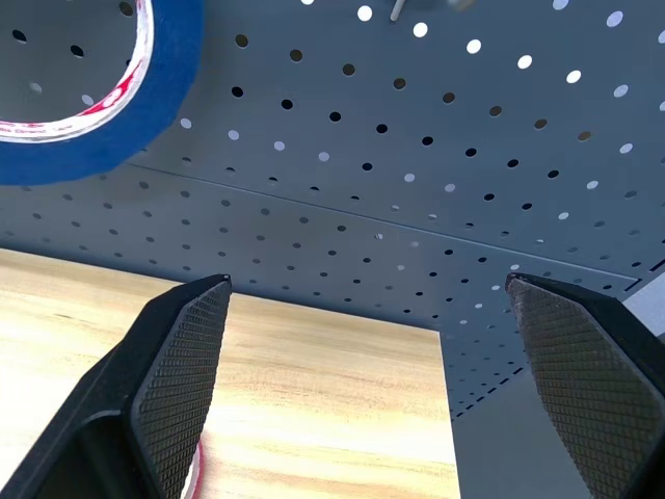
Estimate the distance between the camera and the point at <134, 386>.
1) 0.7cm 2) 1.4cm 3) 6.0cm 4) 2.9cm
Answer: 3
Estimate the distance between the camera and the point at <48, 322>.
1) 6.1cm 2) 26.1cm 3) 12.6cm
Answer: 2
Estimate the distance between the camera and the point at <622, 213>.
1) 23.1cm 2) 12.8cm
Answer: 1
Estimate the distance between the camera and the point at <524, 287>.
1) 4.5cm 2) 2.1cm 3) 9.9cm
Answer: 3
